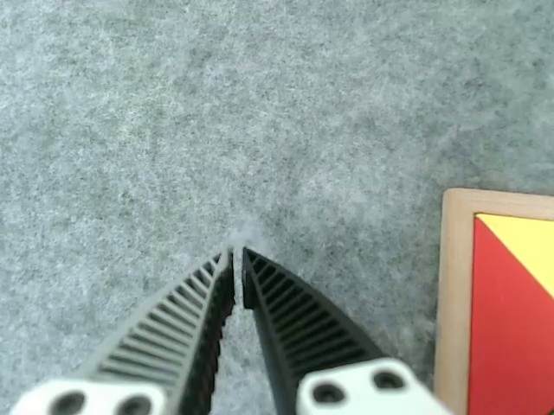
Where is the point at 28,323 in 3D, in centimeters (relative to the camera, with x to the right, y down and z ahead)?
(-10.9, 5.0, 17.2)

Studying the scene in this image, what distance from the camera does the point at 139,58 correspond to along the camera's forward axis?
195 mm

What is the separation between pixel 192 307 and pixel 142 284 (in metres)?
0.083

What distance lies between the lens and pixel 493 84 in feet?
0.587

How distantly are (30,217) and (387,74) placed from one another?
0.180 meters

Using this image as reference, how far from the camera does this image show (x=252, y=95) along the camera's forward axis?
0.187m

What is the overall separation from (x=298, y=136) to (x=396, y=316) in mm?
90

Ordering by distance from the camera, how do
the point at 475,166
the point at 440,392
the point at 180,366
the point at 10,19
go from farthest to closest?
the point at 10,19, the point at 475,166, the point at 440,392, the point at 180,366

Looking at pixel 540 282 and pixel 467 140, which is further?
pixel 467 140

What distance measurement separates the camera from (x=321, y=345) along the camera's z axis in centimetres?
8.7

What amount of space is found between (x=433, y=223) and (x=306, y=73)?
0.090 m

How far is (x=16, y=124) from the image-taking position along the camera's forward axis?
0.632ft

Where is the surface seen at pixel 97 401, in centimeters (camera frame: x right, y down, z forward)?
(-3.1, 3.3, 6.7)

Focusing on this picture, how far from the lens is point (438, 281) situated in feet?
0.534

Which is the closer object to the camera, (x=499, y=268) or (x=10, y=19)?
(x=499, y=268)

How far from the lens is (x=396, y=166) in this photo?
0.174m

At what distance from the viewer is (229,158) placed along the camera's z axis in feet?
0.593

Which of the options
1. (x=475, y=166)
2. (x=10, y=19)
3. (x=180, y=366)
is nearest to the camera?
(x=180, y=366)

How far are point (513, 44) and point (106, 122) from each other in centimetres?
19.6

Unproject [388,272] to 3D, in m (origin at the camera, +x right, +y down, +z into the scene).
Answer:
(0.047, 0.027, 0.165)

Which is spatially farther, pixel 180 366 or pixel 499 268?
pixel 499 268

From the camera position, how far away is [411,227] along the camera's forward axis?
0.551 ft

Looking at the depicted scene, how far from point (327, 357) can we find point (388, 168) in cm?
11.1
